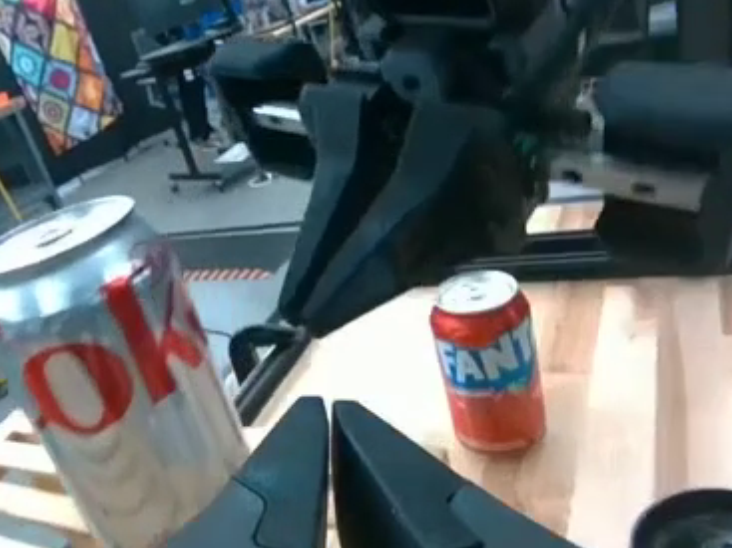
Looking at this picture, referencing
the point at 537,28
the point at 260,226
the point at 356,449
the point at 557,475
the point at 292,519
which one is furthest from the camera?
the point at 260,226

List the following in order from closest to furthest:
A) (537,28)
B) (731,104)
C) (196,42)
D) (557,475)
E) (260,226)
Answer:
(731,104) < (537,28) < (557,475) < (260,226) < (196,42)

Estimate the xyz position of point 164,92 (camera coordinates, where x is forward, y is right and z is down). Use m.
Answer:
(4.504, -1.435, -1.291)

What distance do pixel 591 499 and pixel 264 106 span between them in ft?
1.054

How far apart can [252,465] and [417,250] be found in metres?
0.138

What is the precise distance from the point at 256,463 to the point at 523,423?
1.333 feet

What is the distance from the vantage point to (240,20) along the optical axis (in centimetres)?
437.8

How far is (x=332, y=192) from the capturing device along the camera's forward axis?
0.696ft

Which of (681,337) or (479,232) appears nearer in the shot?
(479,232)

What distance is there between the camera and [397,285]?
209 mm

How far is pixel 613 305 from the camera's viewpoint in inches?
24.07

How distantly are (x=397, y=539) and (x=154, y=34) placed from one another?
4.597 meters

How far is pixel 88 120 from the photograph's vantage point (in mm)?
5376

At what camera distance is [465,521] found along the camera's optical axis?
6.5cm

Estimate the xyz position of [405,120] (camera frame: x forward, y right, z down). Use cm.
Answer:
(22.9, 1.3, -5.2)

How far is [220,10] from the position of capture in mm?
4281

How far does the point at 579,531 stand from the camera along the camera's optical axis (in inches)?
15.89

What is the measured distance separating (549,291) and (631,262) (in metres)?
0.449

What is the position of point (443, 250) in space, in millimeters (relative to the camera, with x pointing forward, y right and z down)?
(218, 24, -8)

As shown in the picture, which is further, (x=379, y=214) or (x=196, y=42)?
(x=196, y=42)

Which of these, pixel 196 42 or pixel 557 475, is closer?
pixel 557 475

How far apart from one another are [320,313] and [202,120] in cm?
500.7

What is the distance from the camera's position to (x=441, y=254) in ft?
0.715
